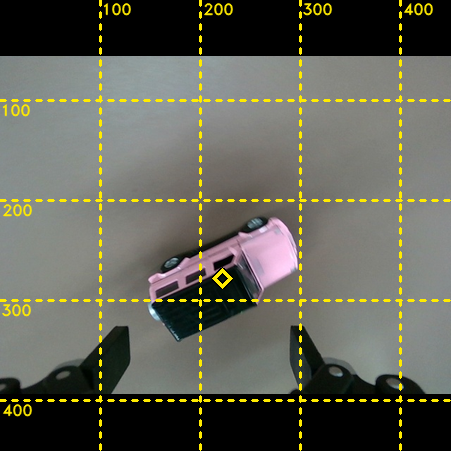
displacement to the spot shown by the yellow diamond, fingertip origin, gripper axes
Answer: right: 0.6cm, up: 2.2cm and forward: 4.0cm
